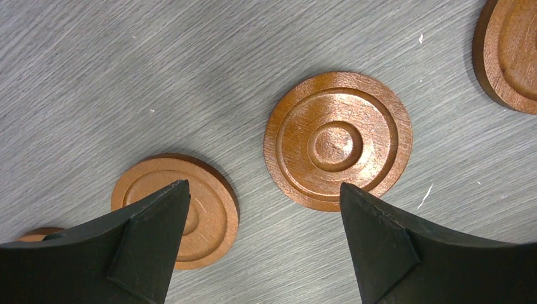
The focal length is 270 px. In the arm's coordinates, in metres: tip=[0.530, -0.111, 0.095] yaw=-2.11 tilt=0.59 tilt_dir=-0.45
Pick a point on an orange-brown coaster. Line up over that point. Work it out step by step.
Orange-brown coaster: pixel (504, 52)
Spot straight below the gripper: (269, 154)
Offset right in the image ≈ 0.154 m
Offset up in the image ≈ 0.074 m
Image right, in the arm's axes = (cos(yaw), sin(yaw)) = (cos(-2.11), sin(-2.11)) = (-0.513, -0.858)
Image up, in the arm's axes = (-sin(yaw), cos(yaw)) = (0.858, -0.513)
Move = offset right * image right + offset up * image up = 0.154 * (-0.513, -0.858) + 0.074 * (0.858, -0.513) = (-0.016, -0.170) m
New position = tip + move = (0.530, -0.111) + (-0.016, -0.170) = (0.514, -0.281) m
Length of the move = sqrt((-0.016)^2 + (-0.170)^2) = 0.171 m
Lined up to begin with (within 0.02 m)? 0.171 >= 0.02, so no
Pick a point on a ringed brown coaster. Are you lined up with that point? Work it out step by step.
Ringed brown coaster: pixel (338, 133)
Spot straight below the gripper: (269, 154)
Offset right in the image ≈ 0.051 m
Offset up in the image ≈ 0.016 m
Image right, in the arm's axes = (cos(yaw), sin(yaw)) = (cos(-2.11), sin(-2.11)) = (-0.513, -0.858)
Image up, in the arm's axes = (-sin(yaw), cos(yaw)) = (0.858, -0.513)
Move = offset right * image right + offset up * image up = 0.051 * (-0.513, -0.858) + 0.016 * (0.858, -0.513) = (-0.012, -0.052) m
New position = tip + move = (0.530, -0.111) + (-0.012, -0.052) = (0.518, -0.163) m
Length of the move = sqrt((-0.012)^2 + (-0.052)^2) = 0.053 m
Lined up (within 0.02 m)? 0.053 >= 0.02, so no
